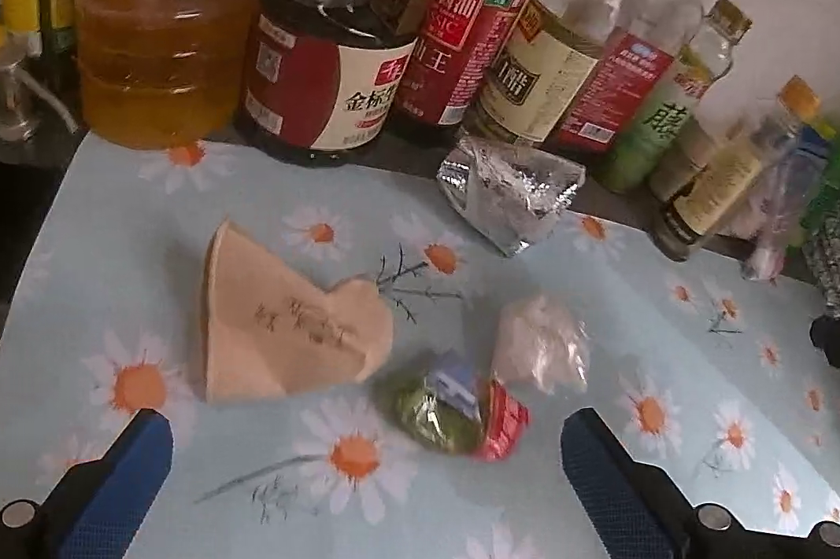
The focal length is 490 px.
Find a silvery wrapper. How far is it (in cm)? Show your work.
Location: (514, 193)
Endpoints: (455, 147), (558, 221)
Size in pixels = sqrt((558 - 455)**2 + (221 - 147)**2) = 127 px
Actual size ~ 7.7 cm
Depth = focal length * actual size / size in pixels = 490 * 7.7 / 127 = 29.7 cm
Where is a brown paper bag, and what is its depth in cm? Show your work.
Location: (278, 335)
Endpoints: (205, 311), (387, 307)
Size in pixels = sqrt((387 - 205)**2 + (311 - 307)**2) = 182 px
Actual size ~ 8.0 cm
Depth = focal length * actual size / size in pixels = 490 * 8.0 / 182 = 21.5 cm
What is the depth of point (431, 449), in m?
0.230
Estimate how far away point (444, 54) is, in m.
0.283
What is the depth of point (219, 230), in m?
0.188
